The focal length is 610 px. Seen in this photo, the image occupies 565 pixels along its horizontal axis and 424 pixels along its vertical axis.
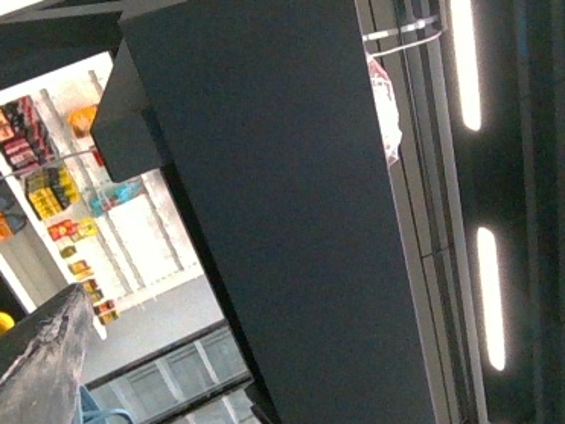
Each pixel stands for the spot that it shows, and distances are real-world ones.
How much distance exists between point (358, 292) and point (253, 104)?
0.13 meters

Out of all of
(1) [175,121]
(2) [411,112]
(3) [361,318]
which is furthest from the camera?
(2) [411,112]

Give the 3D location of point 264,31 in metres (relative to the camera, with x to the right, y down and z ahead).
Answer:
(-0.008, -0.078, 0.259)

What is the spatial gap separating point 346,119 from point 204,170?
0.234 feet

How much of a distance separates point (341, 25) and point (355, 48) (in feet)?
0.04

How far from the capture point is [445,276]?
3.375 feet

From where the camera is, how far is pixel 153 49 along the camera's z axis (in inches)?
10.06

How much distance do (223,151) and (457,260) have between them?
2.651ft

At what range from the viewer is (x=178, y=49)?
257 mm

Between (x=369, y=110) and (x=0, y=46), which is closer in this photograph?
(x=369, y=110)

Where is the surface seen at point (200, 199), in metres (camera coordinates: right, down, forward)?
(-0.040, -0.007, 0.296)

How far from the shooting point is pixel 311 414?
0.39 metres

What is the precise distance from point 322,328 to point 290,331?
0.02 meters

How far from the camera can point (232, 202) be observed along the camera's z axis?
30.1cm

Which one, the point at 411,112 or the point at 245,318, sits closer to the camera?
the point at 245,318

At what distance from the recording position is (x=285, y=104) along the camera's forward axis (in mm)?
278

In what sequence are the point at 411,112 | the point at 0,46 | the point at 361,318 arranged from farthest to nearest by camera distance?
the point at 411,112, the point at 0,46, the point at 361,318

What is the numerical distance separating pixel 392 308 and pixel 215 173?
137 mm

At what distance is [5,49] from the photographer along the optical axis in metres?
0.60

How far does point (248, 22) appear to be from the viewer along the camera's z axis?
0.26 m

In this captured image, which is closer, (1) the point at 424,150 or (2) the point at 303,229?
(2) the point at 303,229

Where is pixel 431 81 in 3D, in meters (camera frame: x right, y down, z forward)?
(0.203, -0.177, 0.818)

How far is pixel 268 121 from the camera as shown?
281 millimetres
